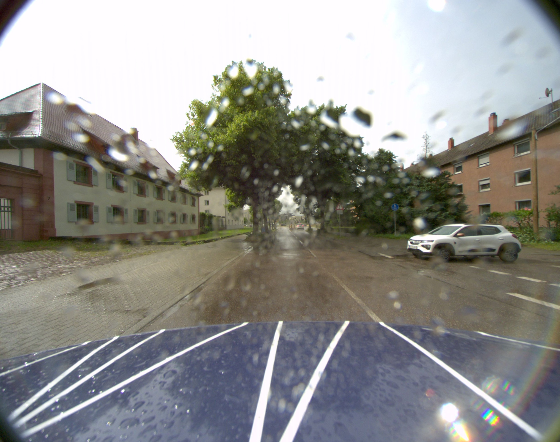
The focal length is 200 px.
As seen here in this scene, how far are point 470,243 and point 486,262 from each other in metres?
1.30

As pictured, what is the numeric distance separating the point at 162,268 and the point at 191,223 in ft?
91.2

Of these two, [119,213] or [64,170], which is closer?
[64,170]

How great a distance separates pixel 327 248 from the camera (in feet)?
39.6

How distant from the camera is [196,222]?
34328mm

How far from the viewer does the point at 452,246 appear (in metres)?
7.44

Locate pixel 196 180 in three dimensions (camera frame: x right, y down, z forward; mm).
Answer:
(-5949, -2970, 13769)

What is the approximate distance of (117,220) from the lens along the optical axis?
1848 cm

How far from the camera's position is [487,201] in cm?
2127

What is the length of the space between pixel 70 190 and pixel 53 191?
3.57 ft

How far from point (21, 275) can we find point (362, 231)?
2426 centimetres

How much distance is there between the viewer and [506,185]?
19.4 metres

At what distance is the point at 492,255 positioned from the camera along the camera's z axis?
746cm

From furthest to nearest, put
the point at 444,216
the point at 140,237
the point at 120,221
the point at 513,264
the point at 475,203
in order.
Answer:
the point at 475,203, the point at 140,237, the point at 120,221, the point at 444,216, the point at 513,264

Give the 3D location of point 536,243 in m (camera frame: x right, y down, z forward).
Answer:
(15.67, 1.22, 12.07)

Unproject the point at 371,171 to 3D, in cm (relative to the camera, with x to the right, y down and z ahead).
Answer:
(1365, -780, 2971)

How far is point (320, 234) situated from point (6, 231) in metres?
26.6

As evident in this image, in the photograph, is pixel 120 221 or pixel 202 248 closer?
pixel 202 248

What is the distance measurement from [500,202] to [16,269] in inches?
1337

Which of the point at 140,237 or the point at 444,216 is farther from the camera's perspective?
the point at 140,237

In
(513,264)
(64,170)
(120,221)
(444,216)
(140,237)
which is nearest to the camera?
(513,264)

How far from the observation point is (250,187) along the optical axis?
61.0ft

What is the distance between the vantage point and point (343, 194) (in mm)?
25200
